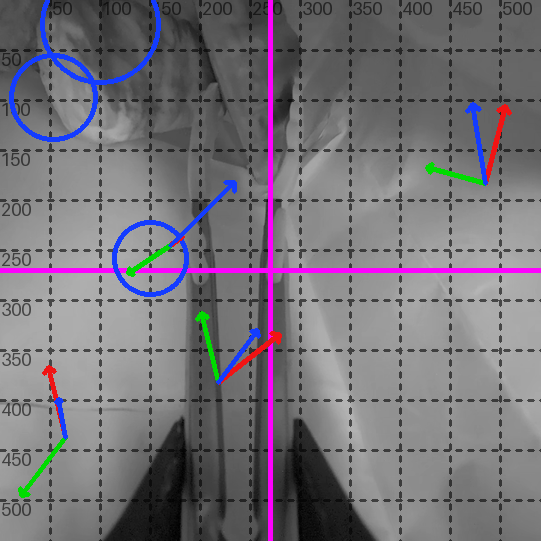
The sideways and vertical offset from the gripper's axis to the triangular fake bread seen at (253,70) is 9 mm to the right and 99 mm up.
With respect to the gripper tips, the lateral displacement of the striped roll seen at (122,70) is 52 mm to the left.
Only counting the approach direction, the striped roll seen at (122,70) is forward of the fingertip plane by 105 mm.
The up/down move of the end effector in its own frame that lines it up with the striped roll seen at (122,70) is 99 mm up.
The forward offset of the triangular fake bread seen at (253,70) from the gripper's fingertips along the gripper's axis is 105 mm.
